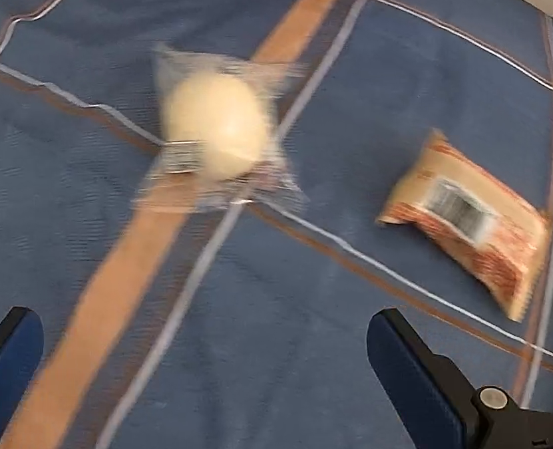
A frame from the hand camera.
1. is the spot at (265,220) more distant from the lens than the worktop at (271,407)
Yes
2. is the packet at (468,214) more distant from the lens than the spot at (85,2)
No
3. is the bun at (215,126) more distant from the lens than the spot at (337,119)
No
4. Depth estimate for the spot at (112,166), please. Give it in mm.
212 mm.
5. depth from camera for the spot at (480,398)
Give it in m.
About 0.074 m.
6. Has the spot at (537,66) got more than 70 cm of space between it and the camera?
No
